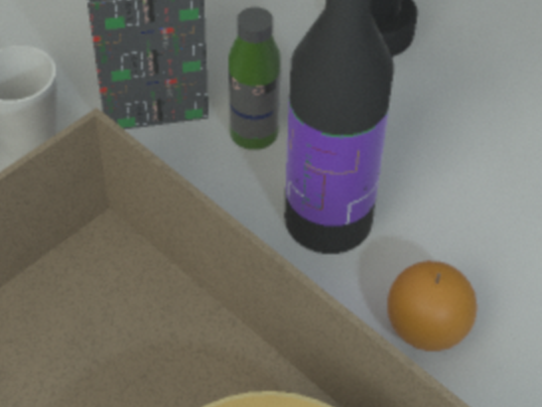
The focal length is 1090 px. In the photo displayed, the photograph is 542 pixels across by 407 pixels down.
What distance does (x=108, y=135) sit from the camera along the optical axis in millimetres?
853

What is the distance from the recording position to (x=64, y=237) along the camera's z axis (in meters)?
0.916

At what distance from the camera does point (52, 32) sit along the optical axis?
1.076 m

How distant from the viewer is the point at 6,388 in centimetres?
83.7

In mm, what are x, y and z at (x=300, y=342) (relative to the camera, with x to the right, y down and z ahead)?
(22, 101, 816)

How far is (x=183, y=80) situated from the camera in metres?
0.963

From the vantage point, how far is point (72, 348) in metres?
0.858

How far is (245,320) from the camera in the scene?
0.868 m

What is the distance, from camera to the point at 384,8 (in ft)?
3.370

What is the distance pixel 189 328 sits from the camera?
870mm

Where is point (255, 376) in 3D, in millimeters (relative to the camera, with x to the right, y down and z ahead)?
(-12, 130, 845)
